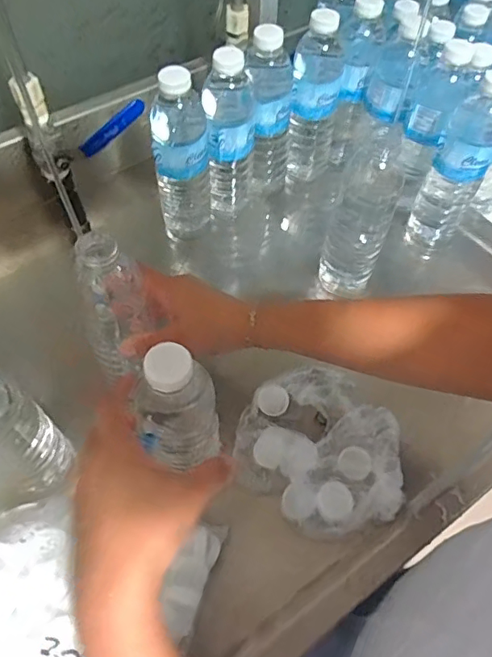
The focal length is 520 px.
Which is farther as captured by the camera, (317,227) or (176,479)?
(317,227)

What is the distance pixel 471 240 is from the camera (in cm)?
64.8

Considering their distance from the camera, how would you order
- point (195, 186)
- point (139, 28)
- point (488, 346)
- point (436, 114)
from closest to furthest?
point (488, 346) < point (436, 114) < point (195, 186) < point (139, 28)

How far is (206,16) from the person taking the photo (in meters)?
0.734

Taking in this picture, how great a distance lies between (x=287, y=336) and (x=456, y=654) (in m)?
0.251

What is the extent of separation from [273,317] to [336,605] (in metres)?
0.258

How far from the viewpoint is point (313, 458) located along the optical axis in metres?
0.487

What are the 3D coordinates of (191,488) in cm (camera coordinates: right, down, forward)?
(-3.1, 9.2, 29.7)

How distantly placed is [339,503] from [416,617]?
15.6 centimetres

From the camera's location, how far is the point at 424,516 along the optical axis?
47.1cm

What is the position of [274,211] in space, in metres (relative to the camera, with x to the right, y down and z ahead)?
(0.039, -0.158, 0.698)

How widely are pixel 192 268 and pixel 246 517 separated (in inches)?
12.89

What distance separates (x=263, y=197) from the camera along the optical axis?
69.0cm

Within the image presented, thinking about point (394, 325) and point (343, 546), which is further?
point (343, 546)

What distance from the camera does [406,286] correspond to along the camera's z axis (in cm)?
63.7

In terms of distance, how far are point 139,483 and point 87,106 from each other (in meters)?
0.518

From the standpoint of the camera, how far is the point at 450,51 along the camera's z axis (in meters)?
0.528

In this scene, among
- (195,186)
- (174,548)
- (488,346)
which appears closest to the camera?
(174,548)

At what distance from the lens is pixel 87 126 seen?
63.6 centimetres

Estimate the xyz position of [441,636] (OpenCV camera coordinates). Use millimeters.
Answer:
(98, 155, 259)

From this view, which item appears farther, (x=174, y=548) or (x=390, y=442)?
(x=390, y=442)

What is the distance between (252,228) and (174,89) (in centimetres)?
22.1

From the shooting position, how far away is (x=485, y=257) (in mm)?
641
